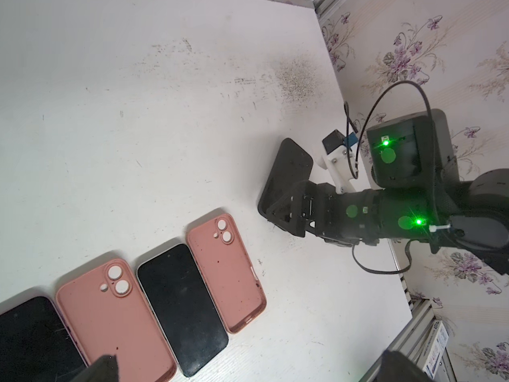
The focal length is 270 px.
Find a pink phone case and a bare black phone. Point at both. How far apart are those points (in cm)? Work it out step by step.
Pink phone case: at (111, 322), depth ≈ 30.2 cm
Bare black phone: at (172, 283), depth ≈ 34.0 cm
Gap in the image plane ≈ 6.6 cm
Depth gap = 34.0 − 30.2 = 3.8 cm
Distance = √(gap in the image plane² + depth gap²) = √(6.6² + 3.8²) = 7.6 cm
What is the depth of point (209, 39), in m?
0.444
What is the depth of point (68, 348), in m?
0.276
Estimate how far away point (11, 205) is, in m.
0.273
